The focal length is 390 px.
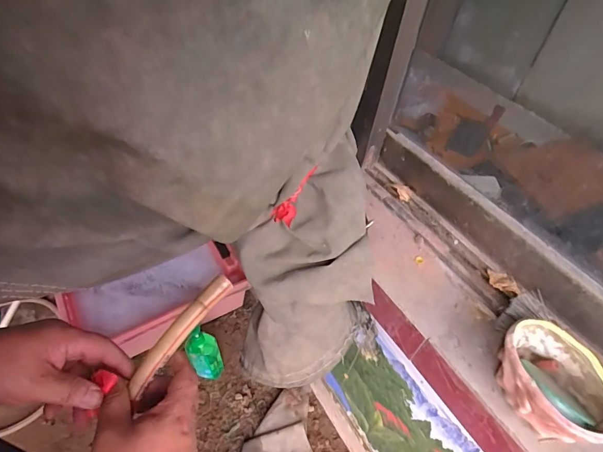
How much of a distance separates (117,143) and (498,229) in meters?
0.487

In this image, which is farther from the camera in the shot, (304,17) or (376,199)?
(376,199)

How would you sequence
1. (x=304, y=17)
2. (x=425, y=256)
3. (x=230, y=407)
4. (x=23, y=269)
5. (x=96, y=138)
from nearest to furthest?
(x=96, y=138), (x=304, y=17), (x=23, y=269), (x=425, y=256), (x=230, y=407)

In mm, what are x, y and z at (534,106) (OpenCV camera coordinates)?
(1083, -559, 1918)

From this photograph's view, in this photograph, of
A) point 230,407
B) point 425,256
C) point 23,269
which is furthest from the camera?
point 230,407

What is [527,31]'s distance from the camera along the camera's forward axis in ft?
5.986

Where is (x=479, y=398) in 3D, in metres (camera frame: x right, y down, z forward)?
(0.206, 0.201, 0.472)

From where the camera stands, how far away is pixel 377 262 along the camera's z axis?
0.592 meters

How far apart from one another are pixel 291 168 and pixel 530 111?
6.563 ft

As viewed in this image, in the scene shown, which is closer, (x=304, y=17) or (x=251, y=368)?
(x=304, y=17)

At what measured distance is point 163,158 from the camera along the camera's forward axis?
0.758ft

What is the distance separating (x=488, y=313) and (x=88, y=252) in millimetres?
488

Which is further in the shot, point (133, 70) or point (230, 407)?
point (230, 407)

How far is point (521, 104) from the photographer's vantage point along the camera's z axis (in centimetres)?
193.6

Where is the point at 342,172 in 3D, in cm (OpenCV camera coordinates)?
(5.4, -7.0, 52.2)

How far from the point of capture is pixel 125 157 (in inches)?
8.60

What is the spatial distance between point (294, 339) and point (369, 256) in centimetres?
19.0

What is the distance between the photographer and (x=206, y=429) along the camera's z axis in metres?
1.163

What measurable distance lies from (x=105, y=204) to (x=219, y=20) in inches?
5.94

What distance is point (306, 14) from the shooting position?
0.227m

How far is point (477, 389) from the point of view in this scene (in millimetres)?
475

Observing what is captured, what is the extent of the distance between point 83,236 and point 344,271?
1.140ft

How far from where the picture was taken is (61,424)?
116.6 cm
